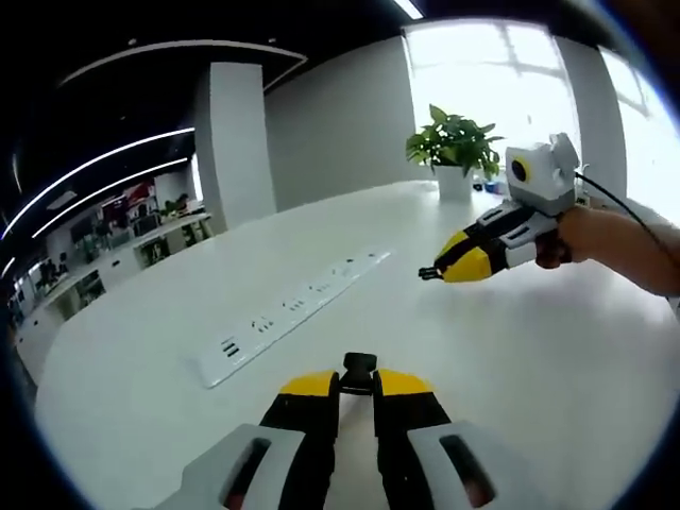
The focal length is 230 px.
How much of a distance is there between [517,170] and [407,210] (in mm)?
443

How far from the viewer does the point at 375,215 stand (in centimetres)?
58.5

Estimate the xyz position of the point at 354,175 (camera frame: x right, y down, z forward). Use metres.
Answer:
(0.051, -1.062, 2.490)

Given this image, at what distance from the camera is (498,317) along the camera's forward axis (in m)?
0.18

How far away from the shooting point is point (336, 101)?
217.0 cm

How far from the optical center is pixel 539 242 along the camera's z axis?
0.16 metres

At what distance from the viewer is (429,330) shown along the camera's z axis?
182 mm

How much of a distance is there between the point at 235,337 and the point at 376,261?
0.693ft

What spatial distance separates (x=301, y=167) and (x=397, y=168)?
1398mm

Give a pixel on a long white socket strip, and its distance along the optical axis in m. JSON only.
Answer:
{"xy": [292, 308], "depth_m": 0.235}

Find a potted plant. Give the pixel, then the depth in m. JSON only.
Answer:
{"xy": [457, 142], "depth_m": 0.596}

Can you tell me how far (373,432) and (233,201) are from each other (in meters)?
2.50

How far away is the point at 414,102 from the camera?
70.17 inches

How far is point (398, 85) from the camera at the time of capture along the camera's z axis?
5.742ft

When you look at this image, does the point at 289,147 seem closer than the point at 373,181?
No

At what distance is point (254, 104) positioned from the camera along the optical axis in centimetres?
199.0

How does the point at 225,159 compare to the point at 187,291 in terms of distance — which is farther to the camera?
the point at 225,159

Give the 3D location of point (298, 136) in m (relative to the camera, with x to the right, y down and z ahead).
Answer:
(-0.715, -1.788, 2.666)

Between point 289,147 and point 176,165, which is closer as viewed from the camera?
point 289,147
